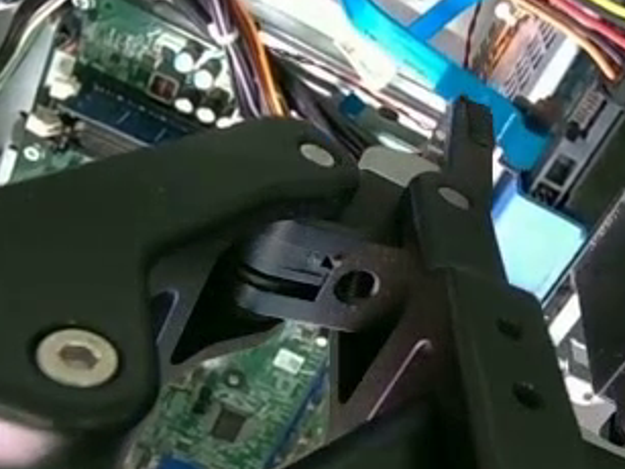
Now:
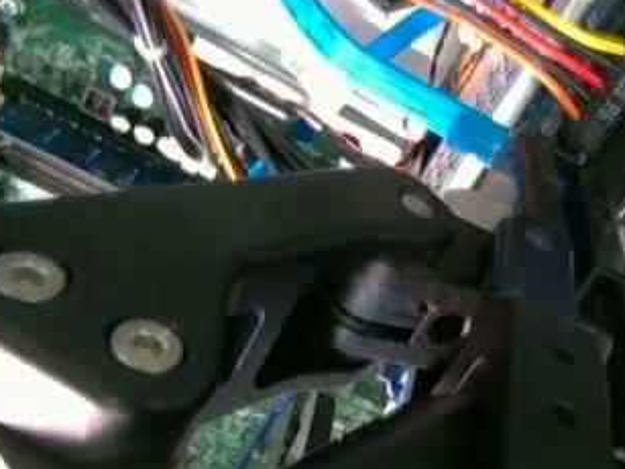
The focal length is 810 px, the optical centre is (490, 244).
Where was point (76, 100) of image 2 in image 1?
[142, 85]
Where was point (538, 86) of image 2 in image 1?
[579, 52]
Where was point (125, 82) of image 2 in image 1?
[187, 67]
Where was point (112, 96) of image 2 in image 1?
[176, 80]
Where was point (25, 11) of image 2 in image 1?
[95, 5]
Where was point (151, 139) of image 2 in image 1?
[212, 118]
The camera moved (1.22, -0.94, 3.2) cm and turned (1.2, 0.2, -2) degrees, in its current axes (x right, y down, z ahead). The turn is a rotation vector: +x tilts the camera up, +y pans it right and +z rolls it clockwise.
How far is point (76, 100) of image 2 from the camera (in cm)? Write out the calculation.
Same point in image 1: (142, 85)
Lens distortion: small
Without the rotation = (142, 85) rotated by (-1.2, -0.2, 2) degrees = (146, 90)
Disparity in x = 146 − 76 = 70 px
Pixels from centre = 146 − 490 = -344 px
Depth = (focal length × move right − pixels from centre × move ahead) ÷ disparity = (810 × 1.22 − (-344) × 3.2) ÷ 70 = (988.2 − (-1100.8)) ÷ 70 = 2089 ÷ 70 = 29.8 cm
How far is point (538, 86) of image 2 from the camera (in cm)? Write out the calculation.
Same point in image 1: (579, 52)
Lens distortion: small
Without the rotation = (579, 52) rotated by (-1.2, -0.2, 2) degrees = (582, 73)
Disparity in x = 582 − 538 = 44 px
Pixels from centre = 582 − 490 = 92 px
Depth = (focal length × move right − pixels from centre × move ahead) ÷ disparity = (810 × 1.22 − 92 × 3.2) ÷ 44 = (988.2 − 294.4) ÷ 44 = 693.8 ÷ 44 = 15.8 cm
